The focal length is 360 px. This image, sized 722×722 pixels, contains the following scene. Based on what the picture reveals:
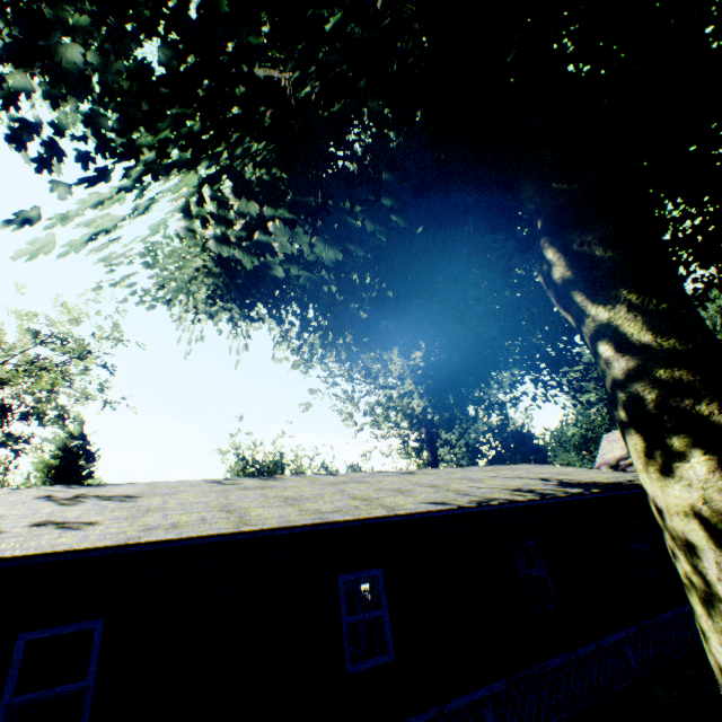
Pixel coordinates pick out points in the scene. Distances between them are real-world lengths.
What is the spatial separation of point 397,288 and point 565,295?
152 inches

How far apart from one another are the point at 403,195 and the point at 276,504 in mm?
6664

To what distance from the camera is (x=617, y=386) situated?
465 cm

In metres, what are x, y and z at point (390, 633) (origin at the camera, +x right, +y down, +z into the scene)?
(0.61, 5.52, 7.31)

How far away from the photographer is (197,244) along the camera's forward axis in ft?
31.0

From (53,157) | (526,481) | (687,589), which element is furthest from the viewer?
(526,481)

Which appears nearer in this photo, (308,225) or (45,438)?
(308,225)

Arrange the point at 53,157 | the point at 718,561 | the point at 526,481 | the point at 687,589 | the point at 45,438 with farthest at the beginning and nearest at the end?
the point at 45,438, the point at 526,481, the point at 53,157, the point at 687,589, the point at 718,561

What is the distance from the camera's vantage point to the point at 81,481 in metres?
25.8

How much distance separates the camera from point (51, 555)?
15.9ft

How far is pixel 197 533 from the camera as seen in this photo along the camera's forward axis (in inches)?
225

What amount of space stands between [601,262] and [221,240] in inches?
268

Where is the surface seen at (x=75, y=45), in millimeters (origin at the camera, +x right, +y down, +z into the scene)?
(-2284, -2518, 2883)

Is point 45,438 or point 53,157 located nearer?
point 53,157

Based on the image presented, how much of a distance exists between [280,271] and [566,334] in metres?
9.33

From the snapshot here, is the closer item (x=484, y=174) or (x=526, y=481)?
(x=484, y=174)

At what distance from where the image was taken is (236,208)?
27.7 feet

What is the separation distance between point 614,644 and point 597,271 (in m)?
10.5

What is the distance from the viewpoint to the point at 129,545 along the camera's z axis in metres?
5.23

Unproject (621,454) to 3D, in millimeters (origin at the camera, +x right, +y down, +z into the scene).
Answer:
(24108, 8629, 33469)

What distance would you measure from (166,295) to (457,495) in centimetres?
884

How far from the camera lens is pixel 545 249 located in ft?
18.4

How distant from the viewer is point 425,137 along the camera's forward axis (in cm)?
506
